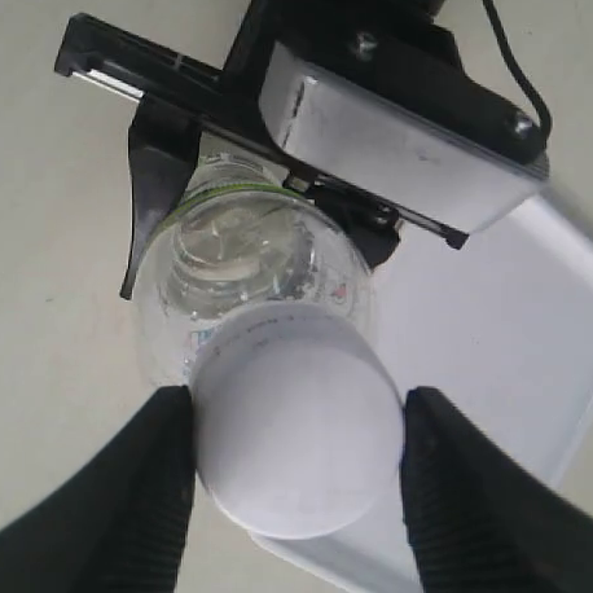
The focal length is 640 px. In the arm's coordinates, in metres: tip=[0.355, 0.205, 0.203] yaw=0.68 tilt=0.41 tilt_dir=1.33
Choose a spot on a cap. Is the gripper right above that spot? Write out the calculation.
Cap: pixel (294, 444)
Where the gripper would land: (145, 274)
Offset right in the image ≈ -0.010 m (measured in the arm's xy plane; from this camera angle, the point appears right of the landing spot)
Offset up in the image ≈ 0.008 m (measured in the arm's xy plane; from this camera angle, the point appears below the landing spot)
Image right, in the arm's axes = (cos(yaw), sin(yaw)) = (cos(0.68), sin(0.68)) = (0.778, 0.629)
Image up, in the arm's axes = (-sin(yaw), cos(yaw)) = (-0.629, 0.778)
Move = offset right · image right + offset up · image up = -0.010 · (0.778, 0.629) + 0.008 · (-0.629, 0.778) = (-0.013, 0.000) m
New position = tip + move = (0.355, 0.205) + (-0.013, 0.000) = (0.342, 0.205) m
Distance to move = √((-0.013)² + 0.000²) = 0.013 m
Lined up (within 0.02 m)? 0.013 < 0.02, so yes
